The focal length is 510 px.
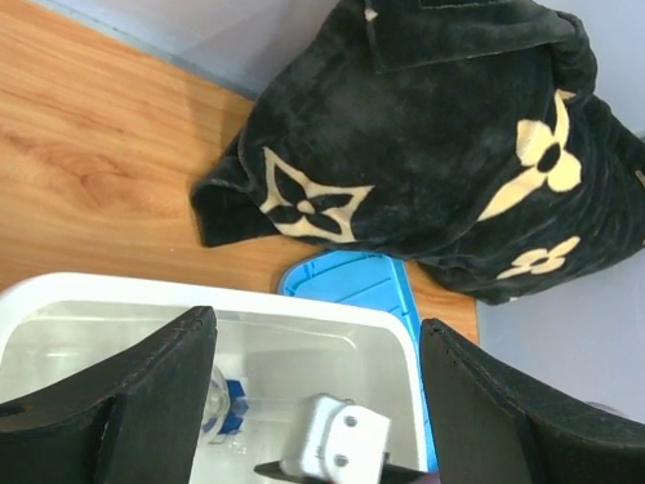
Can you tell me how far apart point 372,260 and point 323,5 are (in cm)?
32.8

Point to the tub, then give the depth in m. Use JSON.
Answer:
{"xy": [155, 292], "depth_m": 0.274}

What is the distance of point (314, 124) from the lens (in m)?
0.49

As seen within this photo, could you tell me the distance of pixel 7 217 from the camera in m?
0.39

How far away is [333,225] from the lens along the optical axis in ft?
1.84

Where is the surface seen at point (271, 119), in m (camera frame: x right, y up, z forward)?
(-0.051, 0.122, 0.506)

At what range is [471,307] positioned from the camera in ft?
2.90

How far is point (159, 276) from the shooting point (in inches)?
18.59

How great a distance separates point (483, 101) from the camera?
0.43 meters

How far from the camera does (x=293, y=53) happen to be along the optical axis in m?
0.57

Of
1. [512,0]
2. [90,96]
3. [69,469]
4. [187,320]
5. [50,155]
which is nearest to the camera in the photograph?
[69,469]

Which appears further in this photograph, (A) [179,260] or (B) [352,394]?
(A) [179,260]

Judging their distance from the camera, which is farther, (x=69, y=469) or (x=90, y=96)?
(x=90, y=96)

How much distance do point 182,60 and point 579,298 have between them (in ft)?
2.36

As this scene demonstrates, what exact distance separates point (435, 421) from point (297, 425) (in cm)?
14.6

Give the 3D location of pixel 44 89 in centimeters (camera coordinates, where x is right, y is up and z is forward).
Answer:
(-24.1, 13.2, 43.5)

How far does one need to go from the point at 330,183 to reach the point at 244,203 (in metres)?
0.10

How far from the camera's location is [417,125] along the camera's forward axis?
0.45 meters
